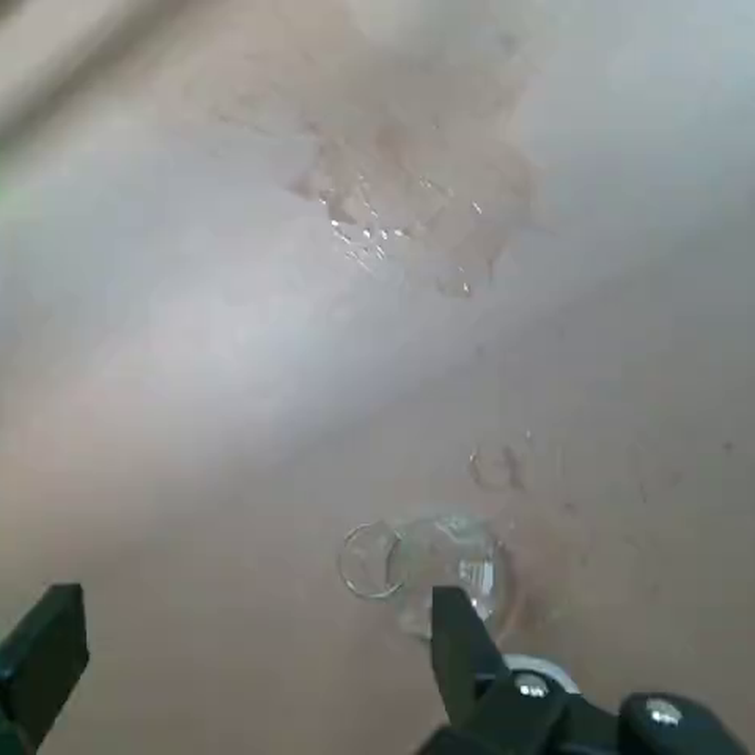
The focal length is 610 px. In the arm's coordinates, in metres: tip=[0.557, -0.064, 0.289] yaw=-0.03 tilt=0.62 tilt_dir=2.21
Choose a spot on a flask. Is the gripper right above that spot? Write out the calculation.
Flask: pixel (434, 567)
Spot straight below the gripper: (463, 600)
Gap right in the picture: about -0.017 m
Gap up in the picture: about 0.023 m
Picture right, in the arm's axes = (cos(yaw), sin(yaw)) = (cos(-0.03), sin(-0.03)) = (1.000, -0.030)
Picture up, in the arm's axes = (-sin(yaw), cos(yaw)) = (0.030, 1.000)
Move = gap right * picture right + gap up * picture up = -0.017 * (1.000, -0.030) + 0.023 * (0.030, 1.000) = (-0.016, 0.024) m
Target = tip + move = (0.557, -0.064) + (-0.016, 0.024) = (0.541, -0.040) m
Length of the move = sqrt((-0.016)^2 + 0.024^2) = 0.029 m
Lined up (within 0.02 m)? 0.029 >= 0.02, so no
